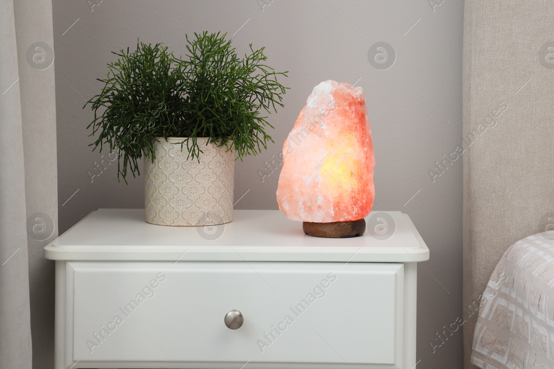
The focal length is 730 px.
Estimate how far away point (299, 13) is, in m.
1.256
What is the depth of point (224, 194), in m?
1.044
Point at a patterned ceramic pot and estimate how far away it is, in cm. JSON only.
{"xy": [189, 184], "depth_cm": 101.4}
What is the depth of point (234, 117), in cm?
100.7
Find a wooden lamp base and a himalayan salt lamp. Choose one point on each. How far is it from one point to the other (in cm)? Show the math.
Wooden lamp base: at (335, 229), depth ≈ 97.9 cm
Himalayan salt lamp: at (329, 163), depth ≈ 97.0 cm
Offset in the image plane ≈ 9.0 cm
Depth offset = 97.9 − 97.0 = 0.9 cm
Total distance = √(offset in the image plane² + depth offset²) = √(9.0² + 0.9²) = 9.0 cm
